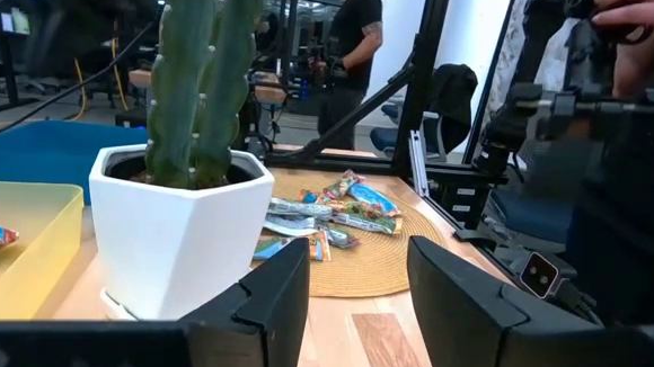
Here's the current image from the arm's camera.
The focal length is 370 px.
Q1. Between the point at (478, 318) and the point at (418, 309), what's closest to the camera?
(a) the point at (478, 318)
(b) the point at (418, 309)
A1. a

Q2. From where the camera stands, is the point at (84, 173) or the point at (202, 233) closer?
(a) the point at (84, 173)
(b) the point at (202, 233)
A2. b

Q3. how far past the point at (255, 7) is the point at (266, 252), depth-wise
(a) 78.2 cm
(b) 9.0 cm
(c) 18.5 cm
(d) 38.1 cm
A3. c

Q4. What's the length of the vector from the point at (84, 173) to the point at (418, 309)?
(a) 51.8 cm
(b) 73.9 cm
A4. a

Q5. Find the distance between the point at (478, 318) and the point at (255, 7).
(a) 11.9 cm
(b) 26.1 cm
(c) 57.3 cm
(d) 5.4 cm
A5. b

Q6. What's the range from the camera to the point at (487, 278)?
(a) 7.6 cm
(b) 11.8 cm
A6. a

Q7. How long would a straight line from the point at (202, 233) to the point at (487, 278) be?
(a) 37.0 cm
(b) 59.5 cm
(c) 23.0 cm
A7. c

